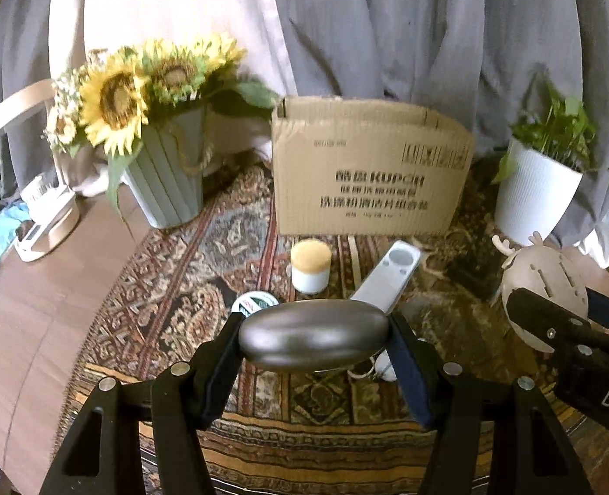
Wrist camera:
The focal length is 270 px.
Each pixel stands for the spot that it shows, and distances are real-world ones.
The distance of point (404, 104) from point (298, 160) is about 218 millimeters.
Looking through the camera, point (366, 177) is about 280 millimeters away.
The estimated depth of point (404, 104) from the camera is 347 millimeters.
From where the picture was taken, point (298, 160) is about 267 millimeters away.
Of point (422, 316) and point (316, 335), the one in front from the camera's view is point (316, 335).
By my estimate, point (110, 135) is 199 millimeters from the camera.
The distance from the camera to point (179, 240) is 334 millimeters.
